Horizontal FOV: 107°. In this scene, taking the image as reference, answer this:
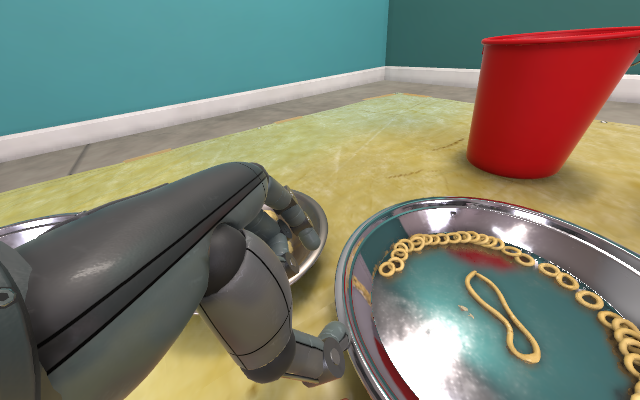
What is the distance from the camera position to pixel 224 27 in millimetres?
1262

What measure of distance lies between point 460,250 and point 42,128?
1.67 metres

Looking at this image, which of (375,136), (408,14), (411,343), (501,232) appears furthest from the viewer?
(408,14)

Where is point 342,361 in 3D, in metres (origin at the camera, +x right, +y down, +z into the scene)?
(0.013, 0.092, 0.135)

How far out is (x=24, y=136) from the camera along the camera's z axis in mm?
1036

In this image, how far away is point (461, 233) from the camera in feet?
1.41

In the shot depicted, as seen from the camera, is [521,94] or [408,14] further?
[408,14]

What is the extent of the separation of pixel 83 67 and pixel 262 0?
0.92 metres

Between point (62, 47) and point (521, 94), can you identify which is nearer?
point (521, 94)

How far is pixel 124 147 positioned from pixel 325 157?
0.94 meters

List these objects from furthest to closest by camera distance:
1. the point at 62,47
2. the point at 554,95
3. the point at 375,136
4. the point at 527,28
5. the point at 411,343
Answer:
the point at 527,28, the point at 62,47, the point at 375,136, the point at 554,95, the point at 411,343

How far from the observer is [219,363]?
29.6 cm

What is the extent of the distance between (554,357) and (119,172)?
3.747 feet

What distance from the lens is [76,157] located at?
1005 mm

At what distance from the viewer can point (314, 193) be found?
606 mm

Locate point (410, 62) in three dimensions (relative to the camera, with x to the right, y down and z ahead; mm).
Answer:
(662, -1006, 1741)

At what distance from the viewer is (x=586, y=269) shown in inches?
13.47

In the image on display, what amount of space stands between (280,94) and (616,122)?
1542 mm

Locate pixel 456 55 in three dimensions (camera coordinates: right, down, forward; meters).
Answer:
(0.844, -0.893, 1.472)

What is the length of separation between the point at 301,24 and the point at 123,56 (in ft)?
3.17

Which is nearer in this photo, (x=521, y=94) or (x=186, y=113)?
(x=521, y=94)

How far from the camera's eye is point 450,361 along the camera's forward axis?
0.900 ft

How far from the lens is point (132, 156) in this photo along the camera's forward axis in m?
0.96
